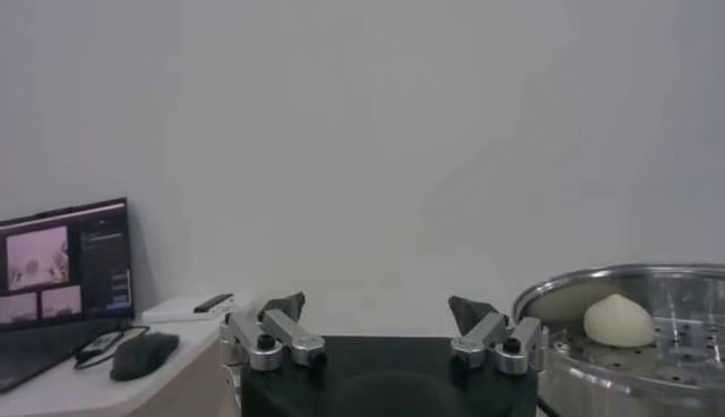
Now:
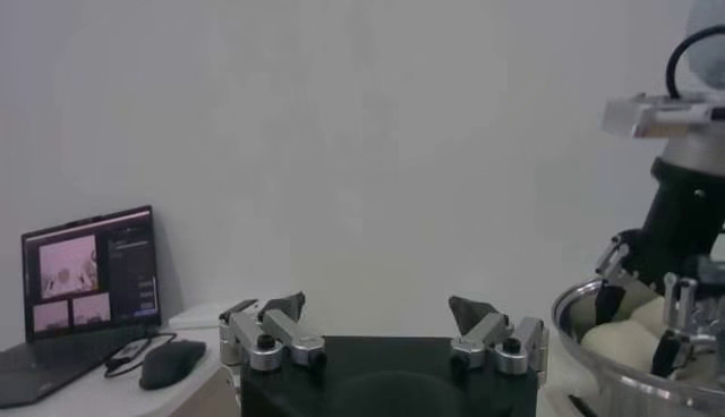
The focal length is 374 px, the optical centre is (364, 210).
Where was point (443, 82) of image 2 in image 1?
[420, 85]
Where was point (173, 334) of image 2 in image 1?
[146, 327]
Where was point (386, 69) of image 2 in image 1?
[366, 71]
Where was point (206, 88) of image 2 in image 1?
[186, 82]
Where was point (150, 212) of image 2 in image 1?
[124, 204]
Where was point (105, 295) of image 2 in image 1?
[77, 287]
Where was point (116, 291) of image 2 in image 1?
[87, 284]
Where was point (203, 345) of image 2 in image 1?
[176, 337]
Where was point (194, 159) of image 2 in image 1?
[171, 152]
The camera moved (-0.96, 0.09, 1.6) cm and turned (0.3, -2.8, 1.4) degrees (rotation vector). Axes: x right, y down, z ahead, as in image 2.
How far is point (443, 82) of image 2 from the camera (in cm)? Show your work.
Same point in image 1: (420, 85)
Lens distortion: small
Without the rotation = (420, 85) rotated by (-0.3, 2.8, -1.4) degrees = (436, 85)
Shift in x = 436 - 443 = -7 px, too small to triangulate
Depth ~ 65.6 cm
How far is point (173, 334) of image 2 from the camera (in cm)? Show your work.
Same point in image 1: (146, 327)
Lens distortion: small
Without the rotation = (146, 327) rotated by (-0.3, 2.8, -1.4) degrees = (172, 331)
Shift in y = 331 - 334 = -3 px, too small to triangulate
Depth ~ 67.2 cm
